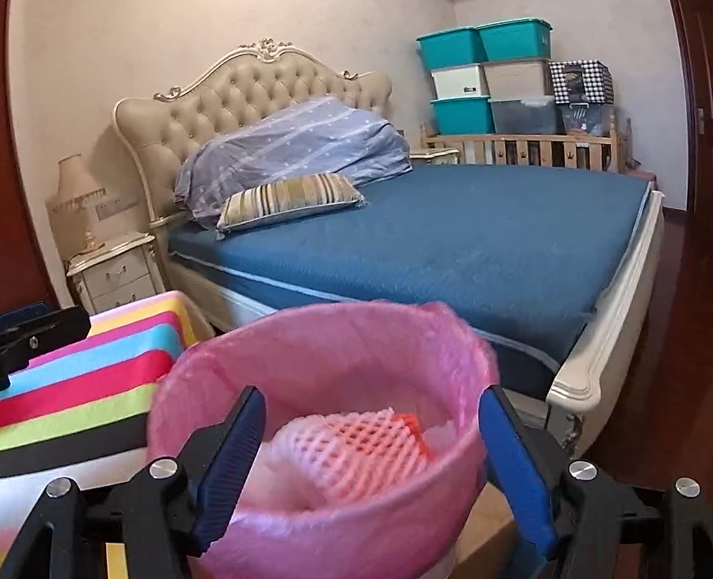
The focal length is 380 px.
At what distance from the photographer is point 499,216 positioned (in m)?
1.068

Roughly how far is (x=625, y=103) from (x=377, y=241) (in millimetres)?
3262

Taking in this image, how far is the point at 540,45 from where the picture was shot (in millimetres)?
2314

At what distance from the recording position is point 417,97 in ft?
10.418

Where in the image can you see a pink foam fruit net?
(355, 447)

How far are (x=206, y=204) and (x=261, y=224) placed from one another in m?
0.455

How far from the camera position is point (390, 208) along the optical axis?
1.340 m

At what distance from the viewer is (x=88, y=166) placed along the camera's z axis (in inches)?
63.46

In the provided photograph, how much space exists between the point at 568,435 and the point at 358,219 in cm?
92.5

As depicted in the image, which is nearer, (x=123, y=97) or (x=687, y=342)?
(x=687, y=342)

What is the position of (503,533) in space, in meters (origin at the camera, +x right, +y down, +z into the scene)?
(0.148, 0.248, 0.315)

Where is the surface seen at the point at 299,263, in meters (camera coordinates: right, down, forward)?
(-0.152, -0.069, 1.010)

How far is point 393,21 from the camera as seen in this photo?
2859 mm

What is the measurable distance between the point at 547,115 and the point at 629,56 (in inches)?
48.39

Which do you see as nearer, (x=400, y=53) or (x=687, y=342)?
(x=687, y=342)

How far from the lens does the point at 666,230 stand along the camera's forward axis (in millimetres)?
2371

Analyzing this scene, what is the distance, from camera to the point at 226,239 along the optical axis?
54.10 inches

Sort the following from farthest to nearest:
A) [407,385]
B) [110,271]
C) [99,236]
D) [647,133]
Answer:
[647,133] > [99,236] > [110,271] > [407,385]
